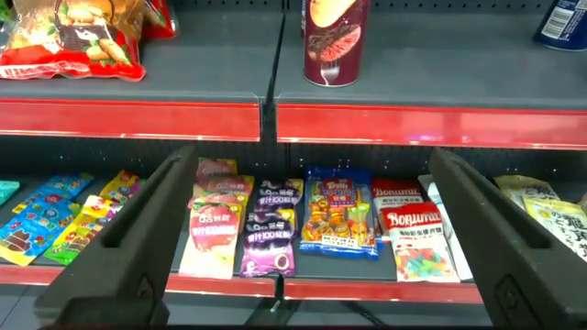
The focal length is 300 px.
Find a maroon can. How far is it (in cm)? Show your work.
Pixel: (335, 41)
Edges: (304, 43), (362, 43)
Size in the image = 362 - 304 = 58 px
Actual size ≈ 6.0 cm
Depth = focal length × actual size / size in the image = 300 × 6.0 / 58 = 31.0 cm
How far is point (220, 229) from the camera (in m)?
0.655
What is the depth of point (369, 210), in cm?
68.6
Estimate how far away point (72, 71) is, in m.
0.359
